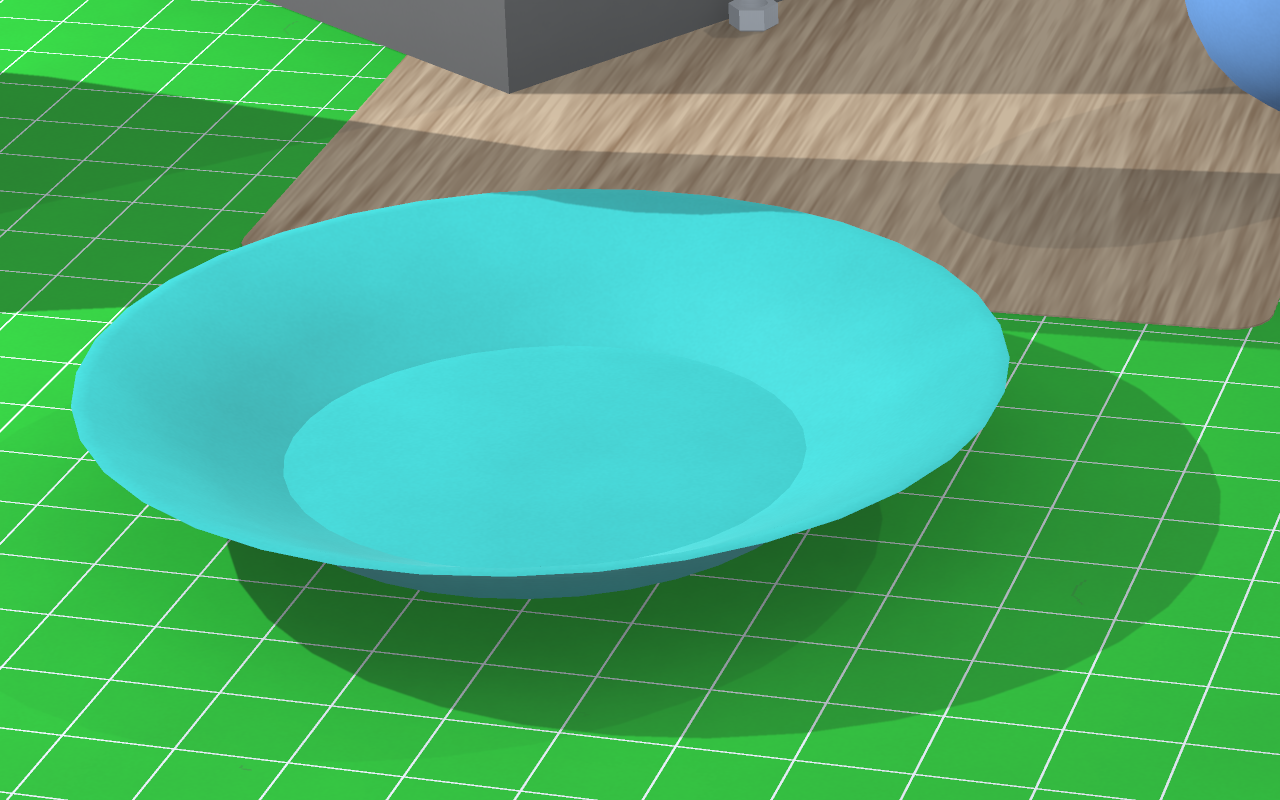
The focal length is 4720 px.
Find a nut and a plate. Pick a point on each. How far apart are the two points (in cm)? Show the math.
Nut: at (753, 14), depth ≈ 105.3 cm
Plate: at (540, 387), depth ≈ 87.6 cm
Gap across the image ≈ 9.4 cm
Depth gap = 105.3 − 87.6 = 17.7 cm
Straight-line distance = √(gap across the image² + depth gap²) = √(9.4² + 17.7²) = 20.0 cm
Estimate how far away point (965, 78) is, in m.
1.02
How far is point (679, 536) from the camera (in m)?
0.82
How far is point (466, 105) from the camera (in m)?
1.02
